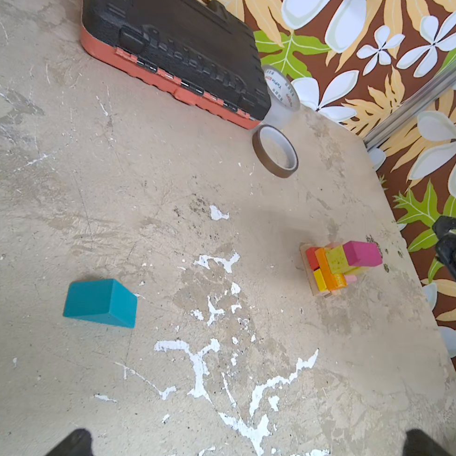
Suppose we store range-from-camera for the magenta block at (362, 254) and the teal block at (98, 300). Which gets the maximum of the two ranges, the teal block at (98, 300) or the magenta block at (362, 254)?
the magenta block

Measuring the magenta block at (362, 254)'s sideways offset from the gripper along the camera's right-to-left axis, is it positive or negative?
negative

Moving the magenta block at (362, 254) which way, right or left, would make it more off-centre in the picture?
right

